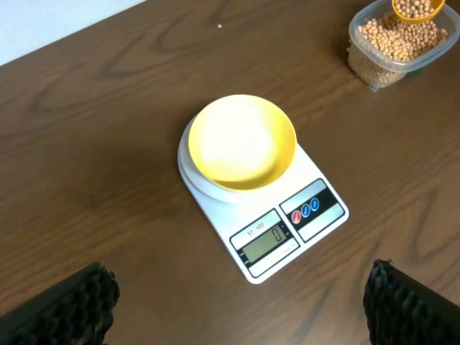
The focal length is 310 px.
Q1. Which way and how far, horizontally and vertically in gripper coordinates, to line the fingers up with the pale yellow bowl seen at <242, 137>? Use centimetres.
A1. left: 0.1 / down: 6.2

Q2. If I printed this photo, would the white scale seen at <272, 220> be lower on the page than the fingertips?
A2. no

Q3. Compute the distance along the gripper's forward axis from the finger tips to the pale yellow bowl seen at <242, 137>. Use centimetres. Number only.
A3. 30.2

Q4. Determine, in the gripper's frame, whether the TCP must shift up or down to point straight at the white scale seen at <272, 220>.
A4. down

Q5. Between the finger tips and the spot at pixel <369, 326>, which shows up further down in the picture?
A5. the spot at pixel <369, 326>

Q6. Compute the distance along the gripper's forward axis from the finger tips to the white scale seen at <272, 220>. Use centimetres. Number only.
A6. 24.2

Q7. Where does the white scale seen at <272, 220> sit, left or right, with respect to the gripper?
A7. right

